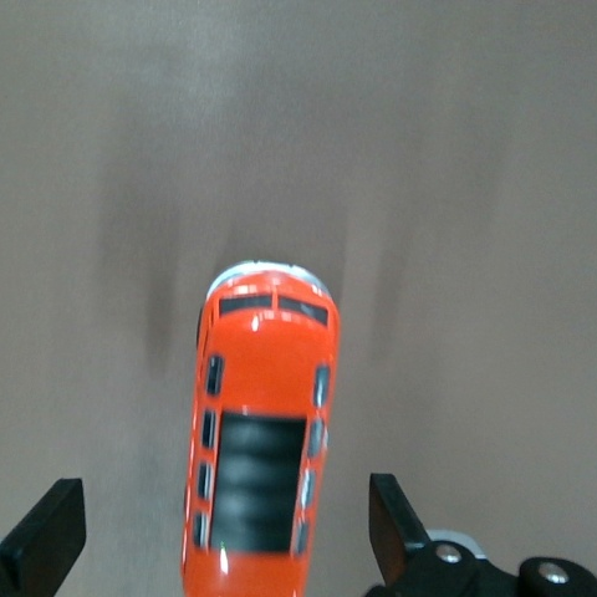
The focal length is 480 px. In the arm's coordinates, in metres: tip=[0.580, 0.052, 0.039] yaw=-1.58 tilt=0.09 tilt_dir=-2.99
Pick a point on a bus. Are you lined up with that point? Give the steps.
Bus: at (258, 434)
Where the gripper would land: (229, 486)
Offset right in the image: about 0.010 m
Offset up in the image: about 0.023 m
Image right, in the arm's axes = (cos(yaw), sin(yaw)) = (cos(-1.58), sin(-1.58)) = (-0.009, -1.000)
Image up, in the arm's axes = (-sin(yaw), cos(yaw)) = (1.000, -0.009)
Move = offset right * image right + offset up * image up = 0.010 * (-0.009, -1.000) + 0.023 * (1.000, -0.009) = (0.023, -0.010) m
Goal = tip + move = (0.580, 0.052) + (0.023, -0.010) = (0.603, 0.042) m
Length of the move = sqrt(0.023^2 + (-0.010)^2) = 0.025 m
Lined up (within 0.02 m)? 0.025 >= 0.02, so no
